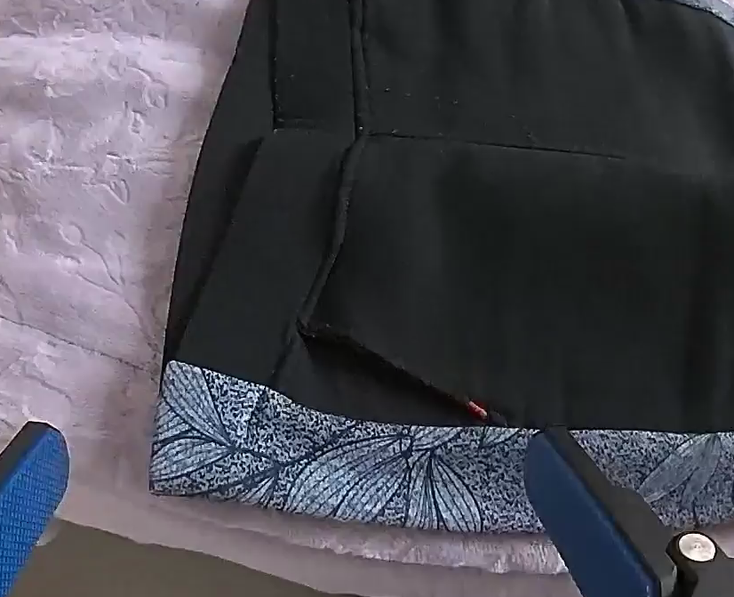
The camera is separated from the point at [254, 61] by 0.265 m.
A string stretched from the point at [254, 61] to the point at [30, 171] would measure 0.142 m.
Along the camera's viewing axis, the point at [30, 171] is 0.261 m out.
